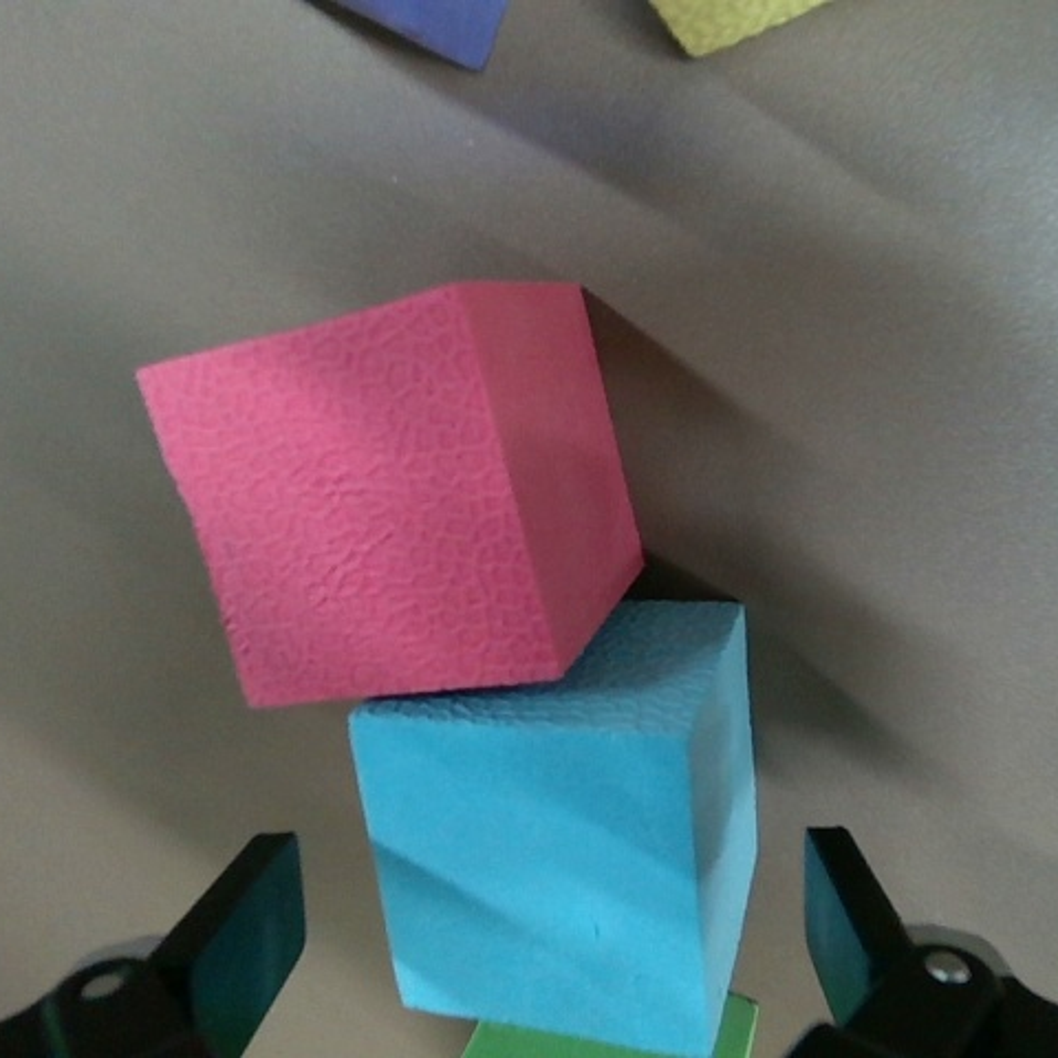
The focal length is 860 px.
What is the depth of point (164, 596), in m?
0.221
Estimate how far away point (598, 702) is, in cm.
13.8
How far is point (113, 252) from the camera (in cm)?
19.7
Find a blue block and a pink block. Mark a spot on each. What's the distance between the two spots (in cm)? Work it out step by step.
Blue block: at (565, 827), depth ~ 13.6 cm
Pink block: at (397, 472), depth ~ 12.9 cm
Offset across the image ~ 6.1 cm
Depth offset = 13.6 - 12.9 = 0.7 cm
Straight-line distance = sqrt(offset across the image**2 + depth offset**2) = sqrt(6.1**2 + 0.7**2) = 6.1 cm
